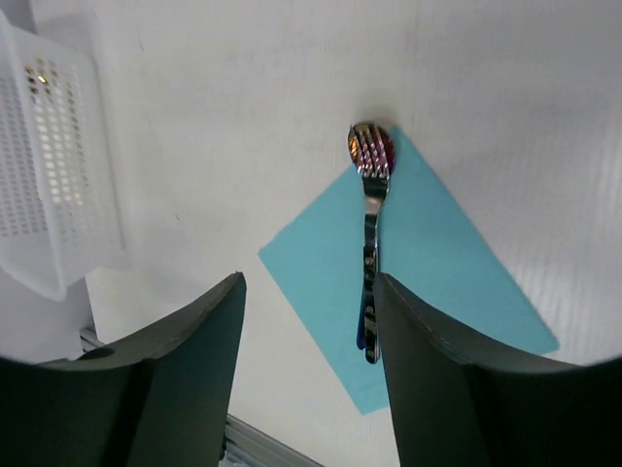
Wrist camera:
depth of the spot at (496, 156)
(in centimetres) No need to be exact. 26
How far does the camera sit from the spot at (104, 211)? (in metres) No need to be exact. 0.53
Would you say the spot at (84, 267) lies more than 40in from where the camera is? No
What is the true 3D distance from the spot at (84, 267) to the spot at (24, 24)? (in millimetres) 384
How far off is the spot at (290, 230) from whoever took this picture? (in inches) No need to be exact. 15
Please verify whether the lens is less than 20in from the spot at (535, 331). Yes
